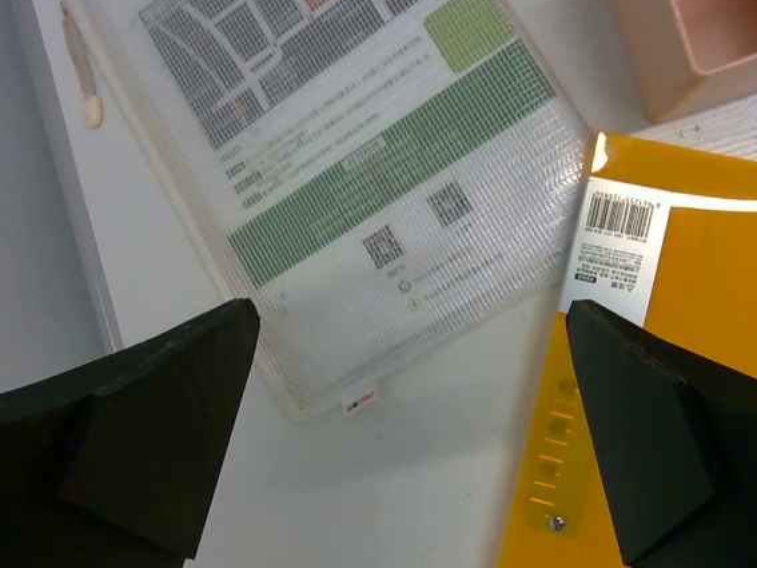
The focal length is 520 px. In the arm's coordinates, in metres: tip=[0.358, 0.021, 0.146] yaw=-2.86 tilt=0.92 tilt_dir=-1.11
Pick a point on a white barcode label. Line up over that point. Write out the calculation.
White barcode label: pixel (624, 217)
Going straight down, the gripper lands at: (479, 287)
Error right in the image ≈ 0.075 m
Error up in the image ≈ 0.036 m
Image right, in the arm's axes = (cos(yaw), sin(yaw)) = (cos(-2.86), sin(-2.86)) = (-0.961, -0.278)
Image up, in the arm's axes = (-sin(yaw), cos(yaw)) = (0.278, -0.961)
Move = error right × image right + error up × image up = 0.075 × (-0.961, -0.278) + 0.036 × (0.278, -0.961) = (-0.062, -0.055) m
New position = tip + move = (0.358, 0.021) + (-0.062, -0.055) = (0.296, -0.034) m
Length of the move = √((-0.062)² + (-0.055)²) = 0.083 m
Lined up already (within 0.02 m)? 0.083 ≥ 0.02, so no
